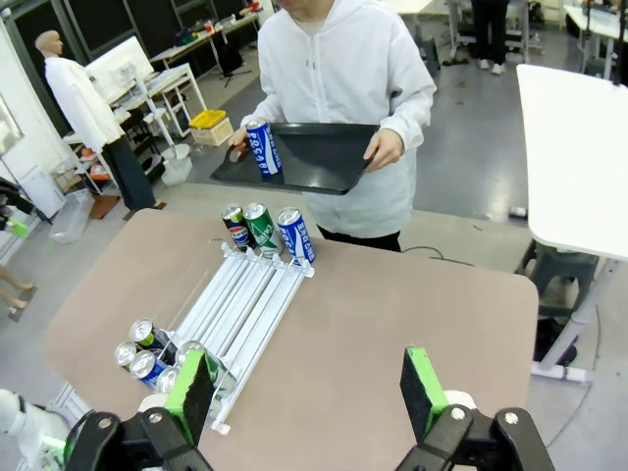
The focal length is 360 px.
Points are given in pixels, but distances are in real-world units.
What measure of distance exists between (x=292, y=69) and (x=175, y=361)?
67.9 cm

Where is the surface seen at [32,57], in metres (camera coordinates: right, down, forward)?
(-3.123, -2.076, 2.642)

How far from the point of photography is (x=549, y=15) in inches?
153.86

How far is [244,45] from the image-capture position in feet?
17.242

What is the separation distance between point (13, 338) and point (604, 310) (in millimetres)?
3981

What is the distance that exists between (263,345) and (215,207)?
78.87 inches

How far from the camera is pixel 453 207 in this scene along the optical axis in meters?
1.984

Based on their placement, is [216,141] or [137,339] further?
[216,141]

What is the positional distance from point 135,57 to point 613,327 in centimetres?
383.7

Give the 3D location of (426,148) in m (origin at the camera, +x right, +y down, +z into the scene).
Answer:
(0.798, -0.691, 2.424)

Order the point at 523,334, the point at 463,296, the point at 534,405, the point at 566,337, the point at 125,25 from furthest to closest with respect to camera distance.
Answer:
1. the point at 125,25
2. the point at 534,405
3. the point at 566,337
4. the point at 463,296
5. the point at 523,334

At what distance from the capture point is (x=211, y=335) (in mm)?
699

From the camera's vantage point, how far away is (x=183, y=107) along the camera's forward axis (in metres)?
3.343

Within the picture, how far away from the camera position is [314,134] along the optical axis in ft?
2.867

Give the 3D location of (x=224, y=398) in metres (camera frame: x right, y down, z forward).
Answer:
(-0.163, 0.276, 0.589)

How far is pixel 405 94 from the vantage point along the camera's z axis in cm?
71.9

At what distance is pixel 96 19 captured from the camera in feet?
10.370

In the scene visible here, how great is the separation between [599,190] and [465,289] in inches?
20.06

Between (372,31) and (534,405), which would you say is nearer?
(372,31)

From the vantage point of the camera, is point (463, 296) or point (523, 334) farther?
point (463, 296)

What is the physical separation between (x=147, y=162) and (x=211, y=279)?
2699 millimetres

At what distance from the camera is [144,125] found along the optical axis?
296.5 cm

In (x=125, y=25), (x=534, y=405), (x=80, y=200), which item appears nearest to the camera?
(x=534, y=405)
